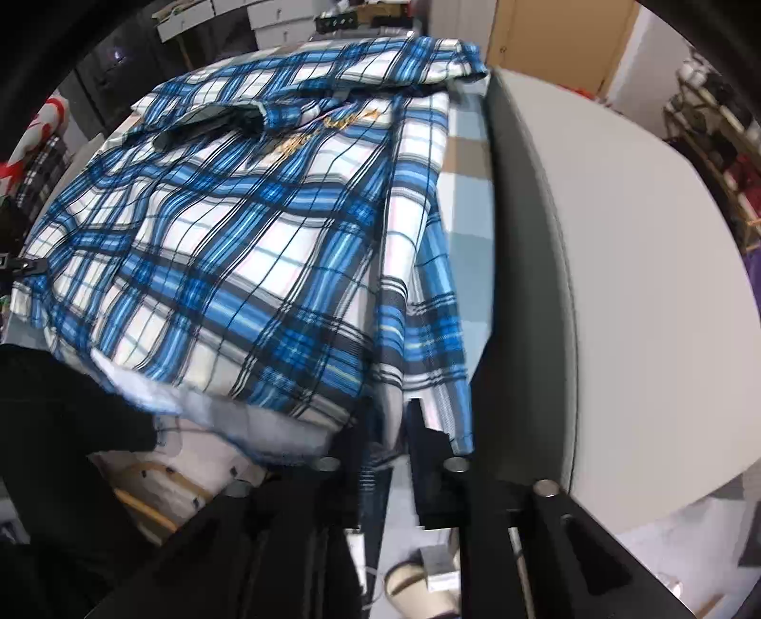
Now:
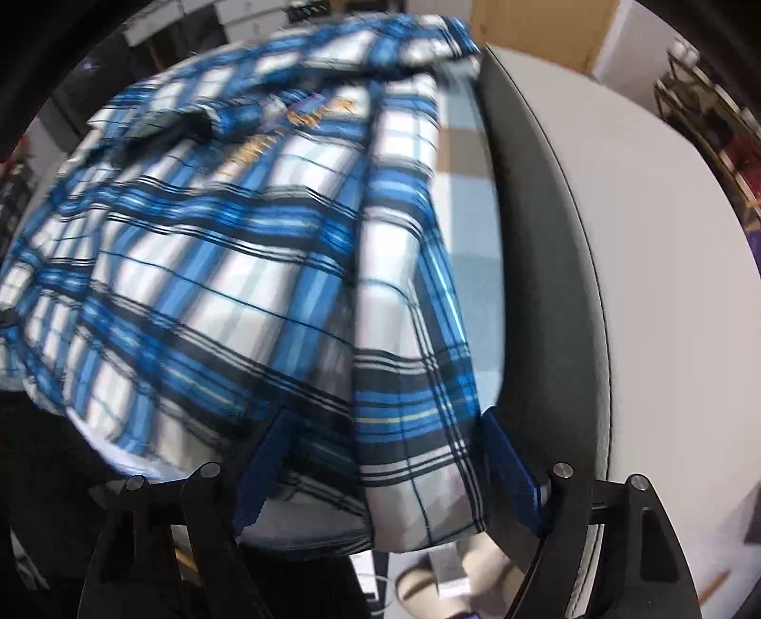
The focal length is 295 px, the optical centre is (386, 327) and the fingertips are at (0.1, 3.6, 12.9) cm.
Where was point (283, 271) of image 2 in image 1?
[314, 234]
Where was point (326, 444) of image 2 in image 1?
[339, 365]
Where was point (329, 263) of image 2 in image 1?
[351, 229]
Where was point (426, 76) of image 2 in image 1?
[442, 94]
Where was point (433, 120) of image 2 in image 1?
[444, 130]
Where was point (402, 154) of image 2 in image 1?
[418, 153]
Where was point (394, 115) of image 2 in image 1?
[412, 124]
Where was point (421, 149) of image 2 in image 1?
[433, 151]
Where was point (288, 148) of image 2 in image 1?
[323, 145]
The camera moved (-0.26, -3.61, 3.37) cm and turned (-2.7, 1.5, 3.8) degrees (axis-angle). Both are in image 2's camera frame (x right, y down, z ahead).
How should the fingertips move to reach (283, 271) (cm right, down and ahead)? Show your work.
Match in image 1: (314, 234)
Lens distortion: small
Without the rotation = (314, 234) rotated by (2.7, -1.5, -3.8) degrees = (298, 223)
Parallax in y = 223 - 271 = -48 px
Pixels from centre = 223 - 327 = -104 px
Depth = (focal length * move down - pixels from centre * move ahead) / parallax = (295 * (-3.61) - (-104) * 3.37) / (-48) = (-1064.95 - (-350.48)) / (-48) = -714.47 / (-48) = 14.9 cm
Right of the camera ≈ -5.4 cm
Down from the camera ≈ -3.0 cm
Offset = (right, down, depth) - fingertips = (-5.4, -3.0, 14.9) - (0.1, 3.6, 12.9) = (-5.5, -6.6, 2.0) cm
Between the fingers? no
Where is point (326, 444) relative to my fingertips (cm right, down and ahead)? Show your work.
Match in image 1: (339, 365)
Lens distortion: too large to triangulate
Estimated depth ≈ 11.8 cm
Right of the camera ≈ -2.6 cm
Down from the camera ≈ 5.0 cm
Offset = (right, down, depth) - fingertips = (-2.6, 5.0, 11.8) - (0.1, 3.6, 12.9) = (-2.7, 1.4, -1.1) cm
Between the fingers? maybe
